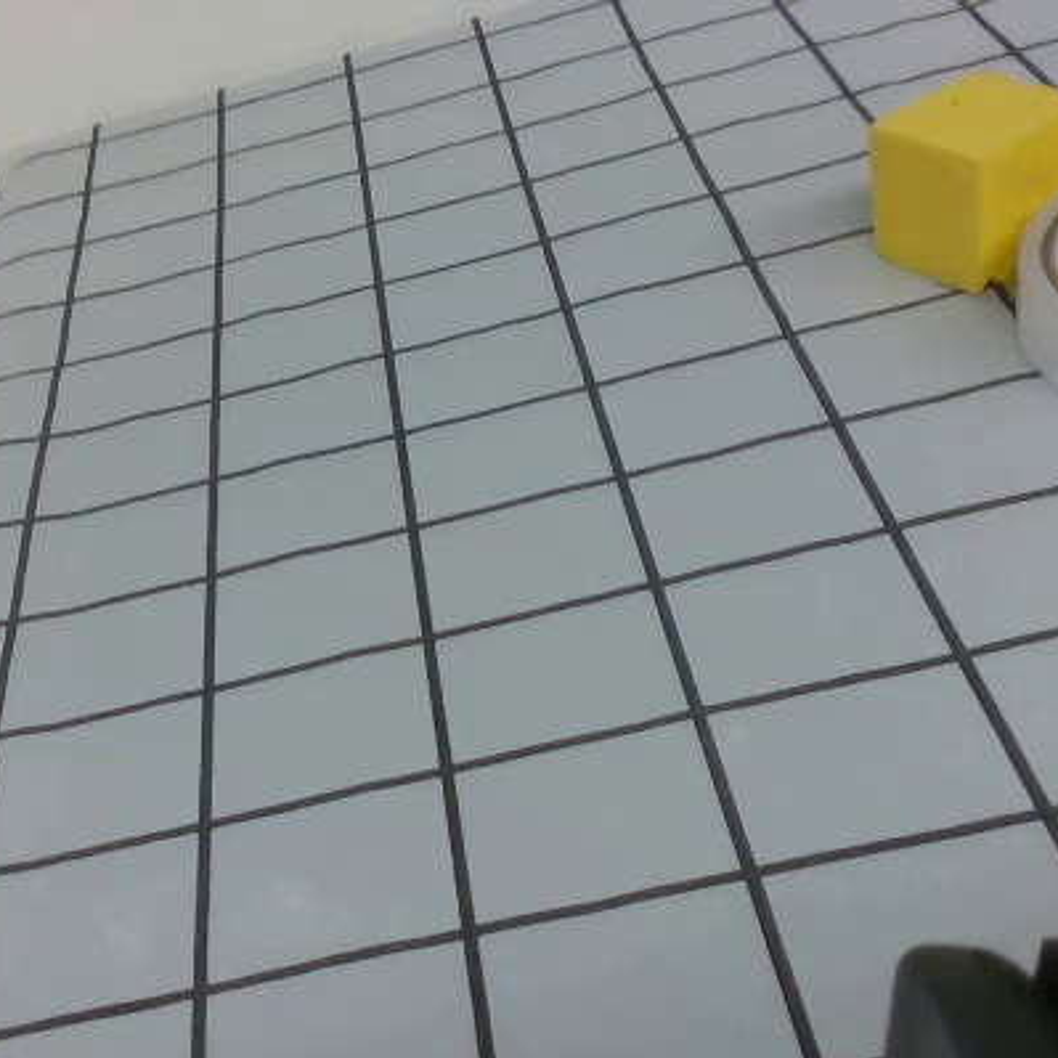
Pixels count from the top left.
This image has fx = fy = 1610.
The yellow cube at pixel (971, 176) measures 0.042 metres across.
